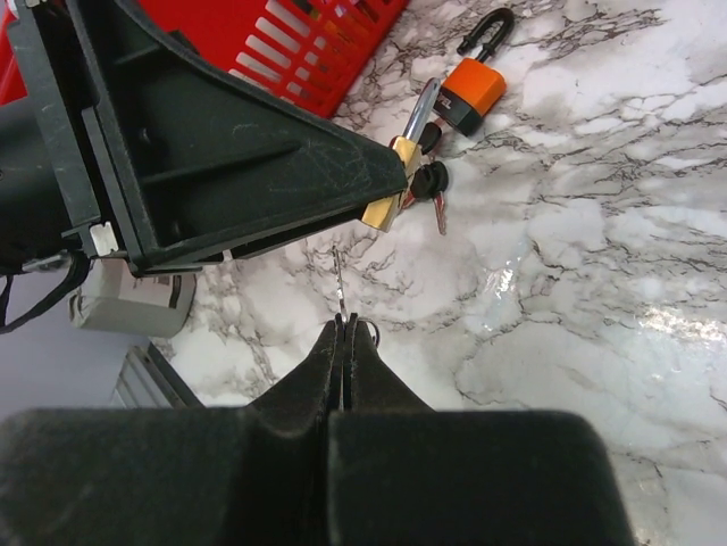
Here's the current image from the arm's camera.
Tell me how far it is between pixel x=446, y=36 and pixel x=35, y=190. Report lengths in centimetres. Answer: 31.1 cm.
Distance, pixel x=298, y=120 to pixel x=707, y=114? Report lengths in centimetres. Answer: 19.9 cm.
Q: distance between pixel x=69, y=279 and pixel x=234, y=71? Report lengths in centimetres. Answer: 24.4 cm.
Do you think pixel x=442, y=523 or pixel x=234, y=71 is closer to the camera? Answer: Pixel x=442, y=523.
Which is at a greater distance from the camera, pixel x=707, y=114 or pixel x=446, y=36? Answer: Pixel x=446, y=36.
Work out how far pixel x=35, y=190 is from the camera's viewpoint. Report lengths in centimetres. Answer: 14.6 cm.
